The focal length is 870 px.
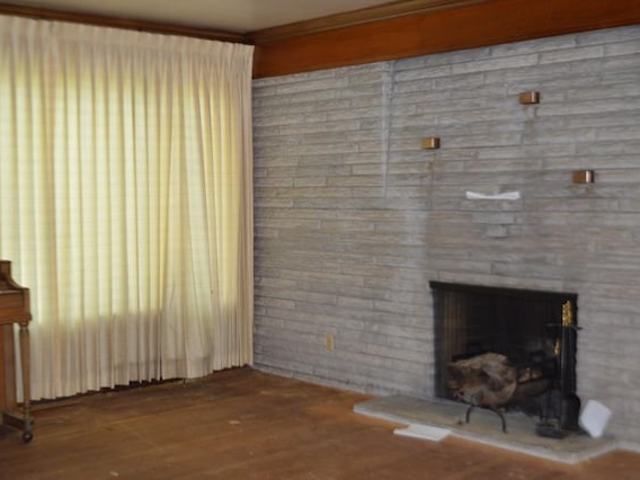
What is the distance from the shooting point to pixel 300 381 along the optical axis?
5.97 meters

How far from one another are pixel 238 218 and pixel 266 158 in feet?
1.56

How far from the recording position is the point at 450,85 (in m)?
5.06

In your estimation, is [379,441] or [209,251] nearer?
[379,441]

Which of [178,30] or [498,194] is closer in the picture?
[498,194]

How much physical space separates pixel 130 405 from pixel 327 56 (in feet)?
8.44

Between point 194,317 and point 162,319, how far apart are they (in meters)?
0.23

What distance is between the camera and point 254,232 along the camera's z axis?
20.7 feet

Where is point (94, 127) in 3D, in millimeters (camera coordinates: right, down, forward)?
(-1417, -703, 5441)

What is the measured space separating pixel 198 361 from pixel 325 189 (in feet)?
4.80

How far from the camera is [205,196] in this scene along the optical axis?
19.5ft

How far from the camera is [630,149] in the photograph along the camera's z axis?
427 cm

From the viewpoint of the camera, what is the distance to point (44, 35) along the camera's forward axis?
17.0ft

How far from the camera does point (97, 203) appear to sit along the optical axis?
5484mm

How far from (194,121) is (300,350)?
1738 mm

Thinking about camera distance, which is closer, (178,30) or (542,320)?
(542,320)

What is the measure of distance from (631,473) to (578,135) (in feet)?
5.54

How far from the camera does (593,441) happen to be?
4.32 m

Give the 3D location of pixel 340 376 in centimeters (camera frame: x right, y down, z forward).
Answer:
(14, 91, 575)

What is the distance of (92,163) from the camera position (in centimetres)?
544

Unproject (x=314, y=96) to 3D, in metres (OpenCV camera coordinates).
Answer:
(-0.03, -0.97, 5.83)
